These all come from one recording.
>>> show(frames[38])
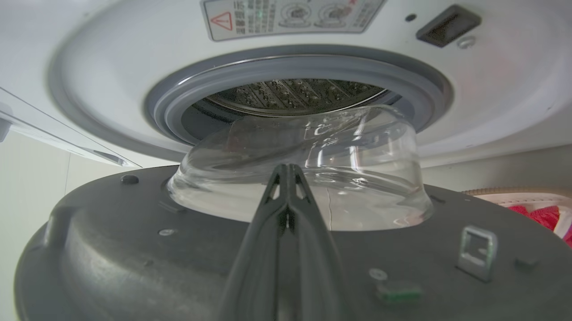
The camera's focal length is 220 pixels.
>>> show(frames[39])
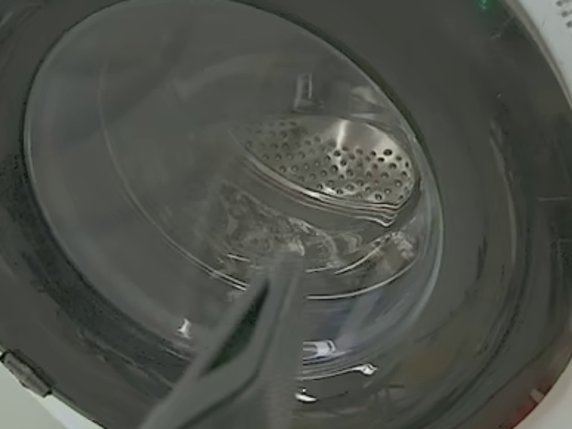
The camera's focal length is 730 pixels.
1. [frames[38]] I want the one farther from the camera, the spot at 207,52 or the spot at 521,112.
The spot at 521,112.
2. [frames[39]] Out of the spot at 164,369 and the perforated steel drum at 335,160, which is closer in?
The perforated steel drum at 335,160.
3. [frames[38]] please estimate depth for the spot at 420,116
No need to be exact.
9 in.
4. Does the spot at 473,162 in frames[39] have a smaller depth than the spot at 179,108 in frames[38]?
No.
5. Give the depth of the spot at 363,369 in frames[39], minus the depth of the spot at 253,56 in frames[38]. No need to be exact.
17 in.
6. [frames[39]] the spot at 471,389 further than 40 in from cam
No.
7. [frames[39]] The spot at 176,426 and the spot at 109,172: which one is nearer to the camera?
The spot at 176,426.
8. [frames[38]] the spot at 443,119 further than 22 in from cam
No.
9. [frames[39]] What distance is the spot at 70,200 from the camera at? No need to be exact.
24 in.
